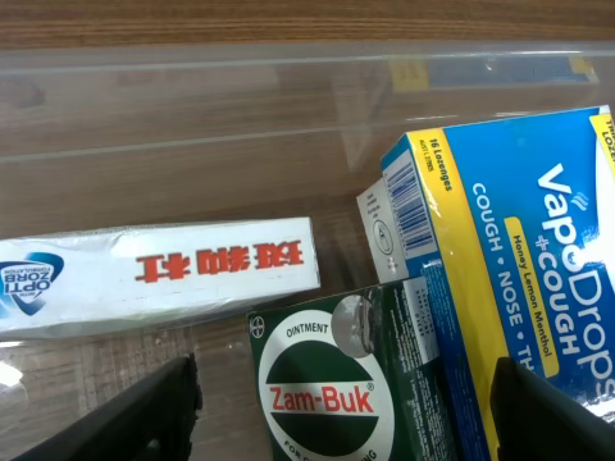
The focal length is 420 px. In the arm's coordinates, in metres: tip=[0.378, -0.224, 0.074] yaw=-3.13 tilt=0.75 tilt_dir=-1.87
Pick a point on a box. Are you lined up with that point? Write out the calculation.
Box: at (345, 347)
Going straight down, the gripper lands at: (321, 371)
Error right in the picture ≈ 0.006 m
Error up in the picture ≈ 0.007 m
Picture right, in the arm's axes = (cos(yaw), sin(yaw)) = (cos(-3.13), sin(-3.13)) = (-1.000, -0.012)
Picture up, in the arm's axes = (-sin(yaw), cos(yaw)) = (0.012, -1.000)
Move = error right × picture right + error up × picture up = 0.006 × (-1.000, -0.012) + 0.007 × (0.012, -1.000) = (-0.006, -0.007) m
Goal = tip + move = (0.378, -0.224) + (-0.006, -0.007) = (0.372, -0.231) m
Distance to move = √((-0.006)² + (-0.007)²) = 0.009 m
Lined up (within 0.02 m)? 0.009 < 0.02, so yes
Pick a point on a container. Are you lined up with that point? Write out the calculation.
Container: at (98, 138)
Going straight down, the gripper lands at: (321, 371)
Error right in the picture ≈ -0.083 m
Error up in the picture ≈ 0.087 m
Picture right, in the arm's axes = (cos(yaw), sin(yaw)) = (cos(-3.13), sin(-3.13)) = (-1.000, -0.012)
Picture up, in the arm's axes = (-sin(yaw), cos(yaw)) = (0.012, -1.000)
Move = error right × picture right + error up × picture up = -0.083 × (-1.000, -0.012) + 0.087 × (0.012, -1.000) = (0.084, -0.086) m
Goal = tip + move = (0.378, -0.224) + (0.084, -0.086) = (0.462, -0.310) m
Distance to move = √(0.084² + (-0.086)²) = 0.120 m
Lined up (within 0.02 m)? 0.120 ≥ 0.02, so no
